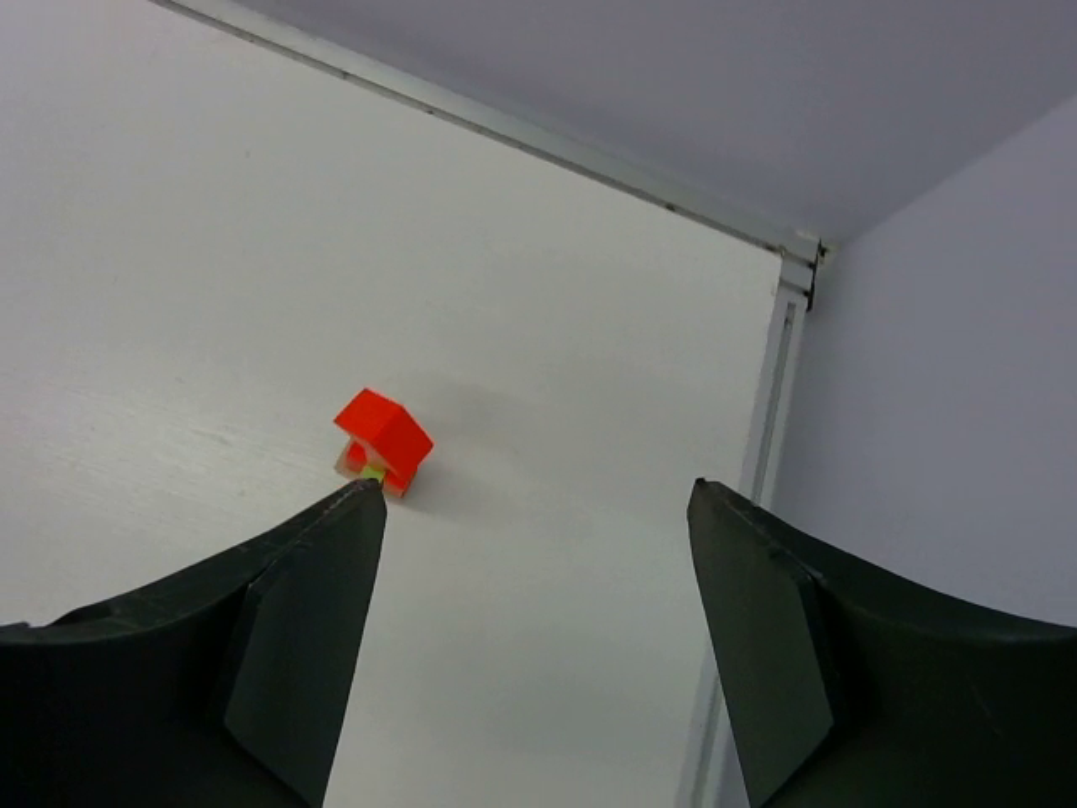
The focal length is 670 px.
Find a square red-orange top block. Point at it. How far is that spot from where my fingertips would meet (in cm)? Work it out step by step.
Where the fingertips would meet: at (532, 494), depth ~ 14.9 cm
Square red-orange top block: at (372, 419), depth ~ 33.4 cm
Ahead = object depth - fingertip depth = 33.4 - 14.9 = 18.5 cm
Right of the fingertips ~ -8.1 cm
Down from the fingertips ~ -1.1 cm
Distance = sqrt(ahead**2 + right**2 + down**2) = sqrt(18.5**2 + (-8.1)**2 + (-1.1)**2) = 20.2 cm
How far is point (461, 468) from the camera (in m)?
0.47
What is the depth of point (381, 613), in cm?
44.0
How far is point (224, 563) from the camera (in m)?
0.10
